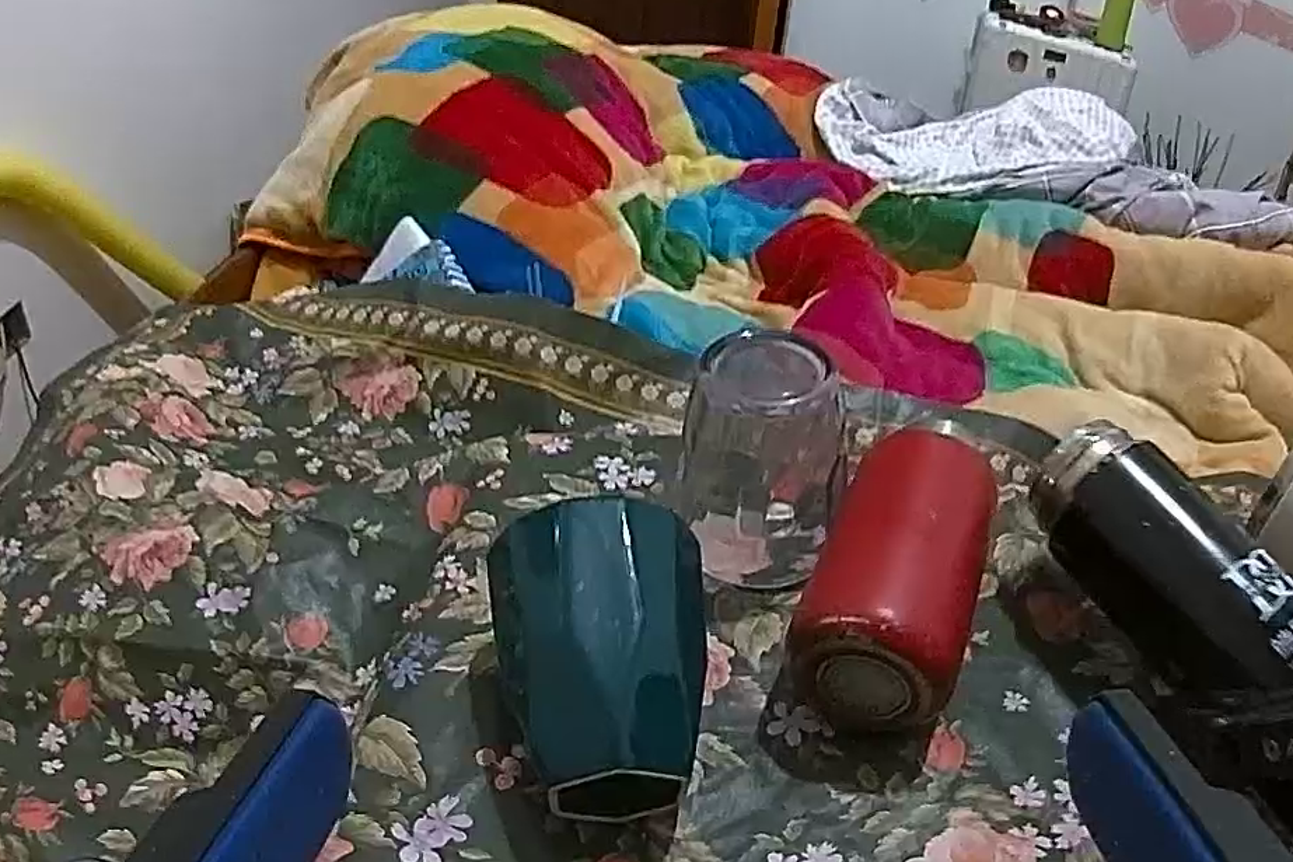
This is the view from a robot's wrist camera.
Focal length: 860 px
Does the red cup located at <895, 583> sit sideways between the teal cup located at <604, 660> and the image's left edge?
Answer: No
Moving leftward in the image from the teal cup located at <604, 660>, is the gripper heading away from or toward the red cup located at <895, 583>?
Answer: Away from
